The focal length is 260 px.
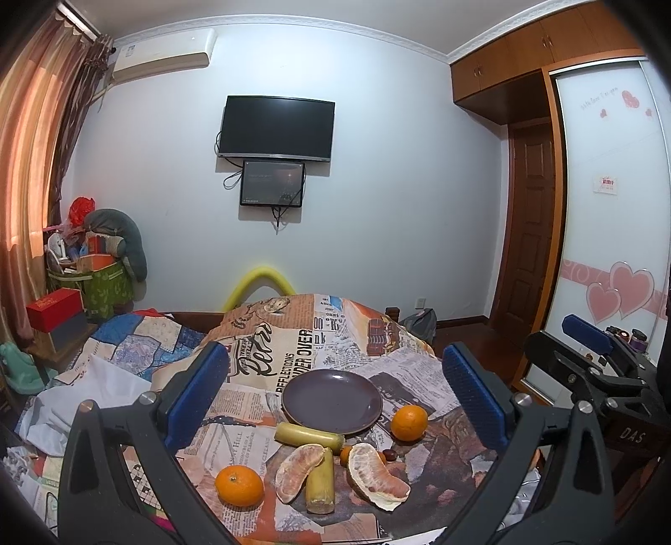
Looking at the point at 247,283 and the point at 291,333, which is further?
the point at 247,283

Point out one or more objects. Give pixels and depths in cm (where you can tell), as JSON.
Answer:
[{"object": "tiny orange fruit", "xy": [346, 455], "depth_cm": 30.5}, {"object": "small dark fruit", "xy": [390, 455], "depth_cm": 31.8}, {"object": "patchwork quilt", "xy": [139, 344], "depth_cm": 76.4}, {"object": "red box", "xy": [55, 308]}, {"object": "printed tablecloth", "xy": [269, 356], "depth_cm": 64.6}, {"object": "dark purple plate", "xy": [331, 400], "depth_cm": 46.6}]

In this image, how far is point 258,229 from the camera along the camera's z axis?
161.1cm

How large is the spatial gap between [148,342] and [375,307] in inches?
62.05

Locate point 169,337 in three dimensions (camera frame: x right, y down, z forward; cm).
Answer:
(-69.8, 27.9, 89.0)

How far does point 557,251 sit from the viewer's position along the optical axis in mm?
996

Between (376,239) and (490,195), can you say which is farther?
(490,195)

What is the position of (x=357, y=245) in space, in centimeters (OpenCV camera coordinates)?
(14.7, -18.0, 181.1)

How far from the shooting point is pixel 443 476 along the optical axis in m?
0.269

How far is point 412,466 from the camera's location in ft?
0.969

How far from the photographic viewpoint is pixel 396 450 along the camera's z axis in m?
0.338

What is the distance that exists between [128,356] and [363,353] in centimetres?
84.5

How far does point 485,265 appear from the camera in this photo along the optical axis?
2193 mm

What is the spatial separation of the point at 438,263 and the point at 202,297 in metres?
1.840

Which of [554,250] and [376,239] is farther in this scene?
[376,239]

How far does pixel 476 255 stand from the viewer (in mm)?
2133

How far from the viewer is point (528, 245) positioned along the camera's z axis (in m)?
1.783

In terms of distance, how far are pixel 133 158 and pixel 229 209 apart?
34.23 inches
